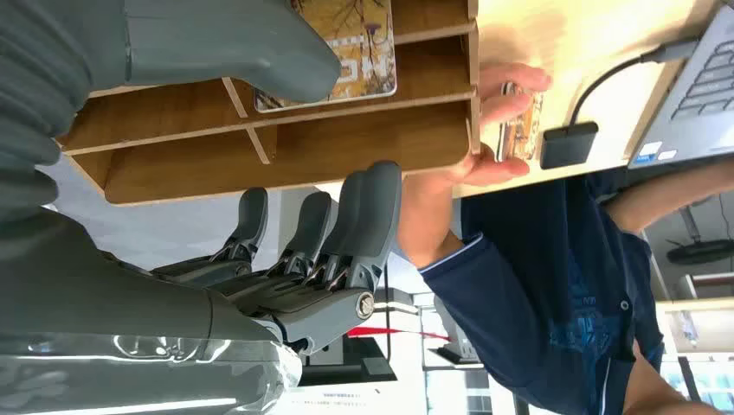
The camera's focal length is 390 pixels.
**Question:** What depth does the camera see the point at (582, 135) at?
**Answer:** Approximately 15.0 in.

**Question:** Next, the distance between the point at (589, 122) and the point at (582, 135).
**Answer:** Approximately 0.6 in.

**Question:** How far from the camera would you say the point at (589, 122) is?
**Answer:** Approximately 15.0 in.

